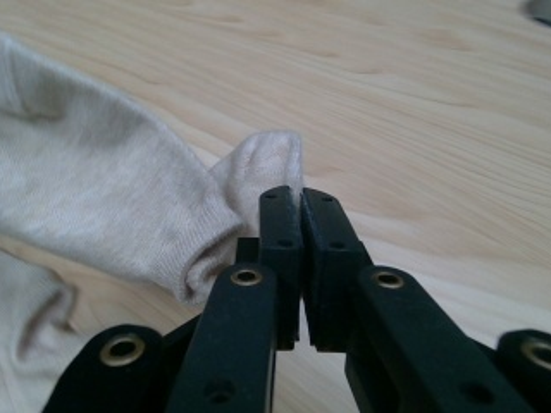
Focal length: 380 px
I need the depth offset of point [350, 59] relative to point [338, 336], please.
About 191 mm.
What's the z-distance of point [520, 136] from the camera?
About 230 mm.
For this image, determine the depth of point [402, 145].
About 223 mm.
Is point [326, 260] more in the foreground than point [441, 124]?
Yes.
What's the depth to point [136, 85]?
About 247 mm.
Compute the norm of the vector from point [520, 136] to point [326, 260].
About 215 mm.
